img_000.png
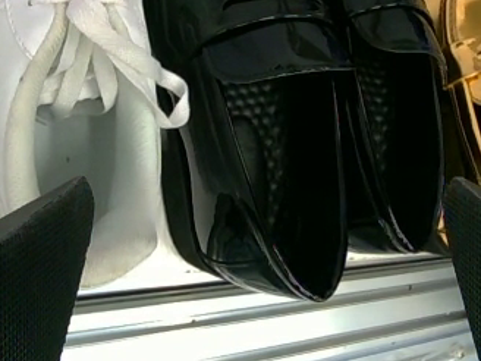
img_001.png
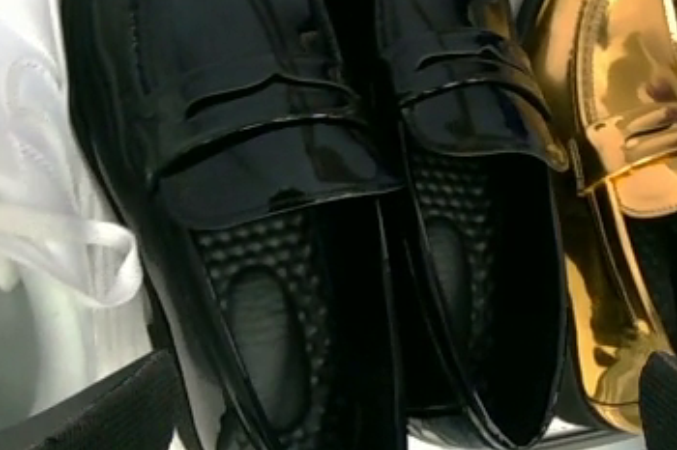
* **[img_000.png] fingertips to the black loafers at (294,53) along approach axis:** 13.2 cm
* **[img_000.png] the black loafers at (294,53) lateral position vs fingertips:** 1.1 cm right
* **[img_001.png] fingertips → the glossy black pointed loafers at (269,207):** 11.8 cm
